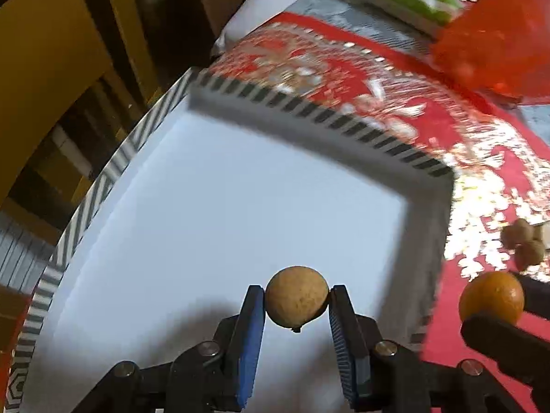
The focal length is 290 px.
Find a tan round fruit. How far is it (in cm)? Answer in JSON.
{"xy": [295, 291], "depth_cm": 10.8}
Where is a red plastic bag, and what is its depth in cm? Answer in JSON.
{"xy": [509, 46], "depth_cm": 21.3}
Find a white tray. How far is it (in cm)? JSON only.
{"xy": [252, 182], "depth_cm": 20.1}
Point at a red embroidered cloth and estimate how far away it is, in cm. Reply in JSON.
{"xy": [509, 174], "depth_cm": 24.2}
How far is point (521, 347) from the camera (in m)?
0.07
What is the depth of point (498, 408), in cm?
4.7
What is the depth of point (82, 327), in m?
0.14
